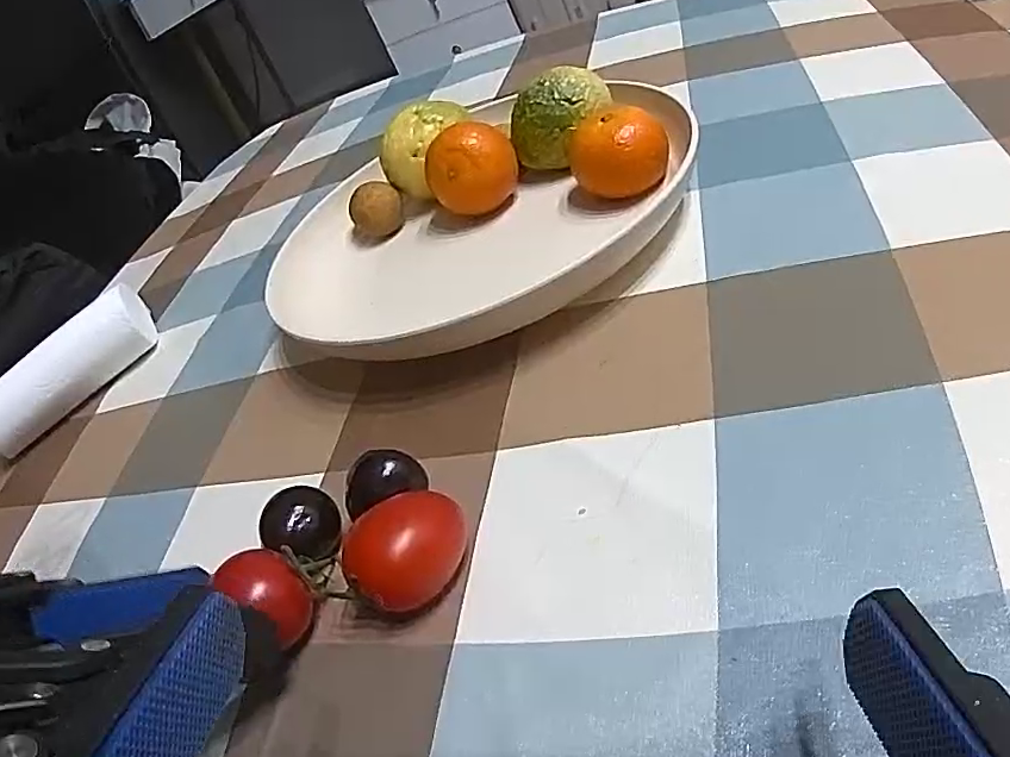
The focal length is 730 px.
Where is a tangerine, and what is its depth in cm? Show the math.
Pixel: (473, 161)
Edges: (427, 183), (515, 154)
Size in pixels = √((515 − 427)² + (183 − 154)²) = 93 px
True size ≈ 4.0 cm
Distance from the camera = focal length × true size / size in pixels = 730 × 4.0 / 93 = 31.4 cm
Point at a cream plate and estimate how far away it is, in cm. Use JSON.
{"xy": [447, 285], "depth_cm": 29.4}
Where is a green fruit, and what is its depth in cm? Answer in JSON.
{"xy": [553, 107], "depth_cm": 30.3}
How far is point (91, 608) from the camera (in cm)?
17.2
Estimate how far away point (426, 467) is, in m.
0.22
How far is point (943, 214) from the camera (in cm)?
22.2
